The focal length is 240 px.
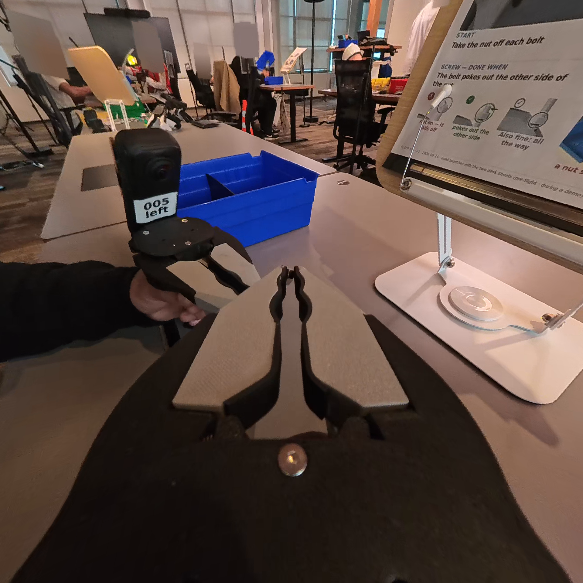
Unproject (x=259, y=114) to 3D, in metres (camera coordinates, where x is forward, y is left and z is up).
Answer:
(4.225, 0.553, 3.050)

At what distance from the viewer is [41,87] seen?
2.258m

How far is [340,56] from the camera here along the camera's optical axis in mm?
4381

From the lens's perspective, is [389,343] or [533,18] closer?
[389,343]

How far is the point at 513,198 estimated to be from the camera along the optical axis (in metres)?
0.203

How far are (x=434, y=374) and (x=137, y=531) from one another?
0.076 m

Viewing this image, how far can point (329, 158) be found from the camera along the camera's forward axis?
3290 mm

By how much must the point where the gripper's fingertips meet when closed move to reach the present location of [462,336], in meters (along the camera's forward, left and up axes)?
(0.141, -0.206, -0.069)

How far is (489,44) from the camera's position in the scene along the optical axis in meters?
0.213

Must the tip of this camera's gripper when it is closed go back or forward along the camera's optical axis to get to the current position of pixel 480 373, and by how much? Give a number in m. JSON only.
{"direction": "forward", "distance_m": 0.110}

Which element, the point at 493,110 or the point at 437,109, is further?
the point at 437,109

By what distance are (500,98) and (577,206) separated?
0.111 metres

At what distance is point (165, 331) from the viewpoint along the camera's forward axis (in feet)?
1.031

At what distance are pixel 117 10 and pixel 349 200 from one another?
7386 mm

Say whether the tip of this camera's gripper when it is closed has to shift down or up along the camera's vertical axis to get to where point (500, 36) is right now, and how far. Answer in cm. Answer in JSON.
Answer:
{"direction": "up", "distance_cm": 20.1}

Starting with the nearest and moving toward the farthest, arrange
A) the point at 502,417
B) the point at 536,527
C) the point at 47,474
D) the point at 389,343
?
the point at 389,343 < the point at 536,527 < the point at 47,474 < the point at 502,417

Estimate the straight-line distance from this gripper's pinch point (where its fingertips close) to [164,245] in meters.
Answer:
0.137

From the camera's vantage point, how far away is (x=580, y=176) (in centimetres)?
17.4

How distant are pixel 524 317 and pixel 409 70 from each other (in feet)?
11.933

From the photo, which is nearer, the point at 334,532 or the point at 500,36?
the point at 334,532

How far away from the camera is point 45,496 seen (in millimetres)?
193

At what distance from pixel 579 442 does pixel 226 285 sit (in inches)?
13.22

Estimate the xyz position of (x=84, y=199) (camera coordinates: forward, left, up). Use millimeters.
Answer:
(635, 537, 239)

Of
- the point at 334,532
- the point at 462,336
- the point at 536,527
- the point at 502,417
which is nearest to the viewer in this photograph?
the point at 334,532

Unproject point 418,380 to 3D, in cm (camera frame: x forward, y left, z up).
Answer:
(7.0, -3.7, -2.5)

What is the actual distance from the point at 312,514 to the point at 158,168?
9.34 inches

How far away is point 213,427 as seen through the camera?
0.059 m
